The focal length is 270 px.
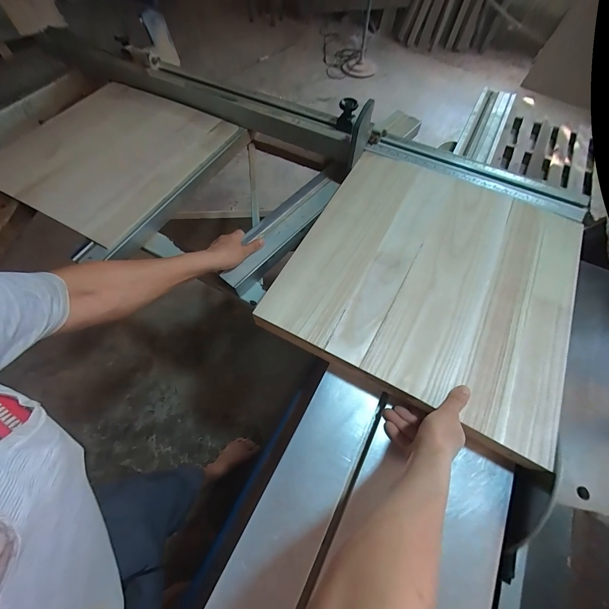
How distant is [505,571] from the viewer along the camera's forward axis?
401 mm

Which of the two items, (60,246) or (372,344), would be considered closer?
(372,344)

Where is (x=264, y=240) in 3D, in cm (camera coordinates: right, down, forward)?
(-10.1, -16.3, 68.3)

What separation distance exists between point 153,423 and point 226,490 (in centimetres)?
45.7

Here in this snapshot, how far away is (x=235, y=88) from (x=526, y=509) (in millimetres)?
1225

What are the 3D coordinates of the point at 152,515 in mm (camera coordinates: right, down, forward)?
(-322, 448, 570)

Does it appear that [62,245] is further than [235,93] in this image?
No

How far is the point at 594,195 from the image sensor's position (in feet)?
5.677

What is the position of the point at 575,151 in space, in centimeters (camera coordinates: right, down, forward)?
(191.3, -108.1, 189.6)

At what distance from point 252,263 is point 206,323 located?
3.097 ft

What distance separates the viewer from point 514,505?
1.410 ft

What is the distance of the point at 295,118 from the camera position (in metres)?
0.864

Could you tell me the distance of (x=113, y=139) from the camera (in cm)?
98.3

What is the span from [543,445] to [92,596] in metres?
0.616

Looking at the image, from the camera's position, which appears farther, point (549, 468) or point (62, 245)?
point (62, 245)

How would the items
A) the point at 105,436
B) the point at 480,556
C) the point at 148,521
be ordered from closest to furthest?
the point at 480,556
the point at 148,521
the point at 105,436

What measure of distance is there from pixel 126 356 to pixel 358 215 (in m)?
1.377

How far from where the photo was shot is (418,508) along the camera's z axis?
28.3 cm

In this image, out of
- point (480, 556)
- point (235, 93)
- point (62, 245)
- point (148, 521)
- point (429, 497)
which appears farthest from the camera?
point (235, 93)

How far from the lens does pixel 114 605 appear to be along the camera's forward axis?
1.053ft

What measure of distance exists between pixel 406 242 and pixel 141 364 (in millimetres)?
1401

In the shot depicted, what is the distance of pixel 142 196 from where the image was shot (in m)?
0.988

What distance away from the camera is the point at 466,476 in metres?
0.453
